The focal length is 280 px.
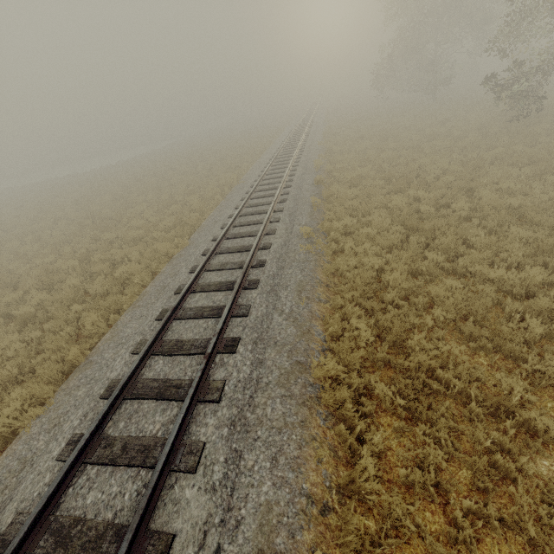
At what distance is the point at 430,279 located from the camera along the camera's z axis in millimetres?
7363

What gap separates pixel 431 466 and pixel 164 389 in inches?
176

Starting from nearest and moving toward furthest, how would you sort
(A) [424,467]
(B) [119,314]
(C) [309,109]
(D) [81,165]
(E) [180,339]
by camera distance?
(A) [424,467], (E) [180,339], (B) [119,314], (C) [309,109], (D) [81,165]

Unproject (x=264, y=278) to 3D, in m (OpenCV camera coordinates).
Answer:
(-0.35, 0.04, 7.80)

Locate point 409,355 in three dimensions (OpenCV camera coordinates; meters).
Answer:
(2.69, 1.59, 5.62)

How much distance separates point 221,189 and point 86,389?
14297 millimetres

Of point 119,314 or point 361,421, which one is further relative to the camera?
point 119,314

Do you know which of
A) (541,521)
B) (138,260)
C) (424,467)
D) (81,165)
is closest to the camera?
(541,521)

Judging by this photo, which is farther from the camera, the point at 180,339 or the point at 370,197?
the point at 370,197

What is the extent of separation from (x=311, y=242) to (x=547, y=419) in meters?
6.87

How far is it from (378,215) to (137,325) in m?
8.99

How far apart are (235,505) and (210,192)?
16.2 metres

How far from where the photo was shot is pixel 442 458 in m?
4.03

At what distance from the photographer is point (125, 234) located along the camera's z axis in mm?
13945

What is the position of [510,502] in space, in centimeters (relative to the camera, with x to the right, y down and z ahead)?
(304, 294, 362)

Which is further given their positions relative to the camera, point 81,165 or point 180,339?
point 81,165

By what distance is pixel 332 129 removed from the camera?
1156 inches

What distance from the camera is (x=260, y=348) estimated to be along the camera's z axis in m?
5.81

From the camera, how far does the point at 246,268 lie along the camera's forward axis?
8000 mm

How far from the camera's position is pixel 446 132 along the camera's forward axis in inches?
749

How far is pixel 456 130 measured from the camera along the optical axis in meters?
17.8

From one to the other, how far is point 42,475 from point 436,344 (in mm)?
7030
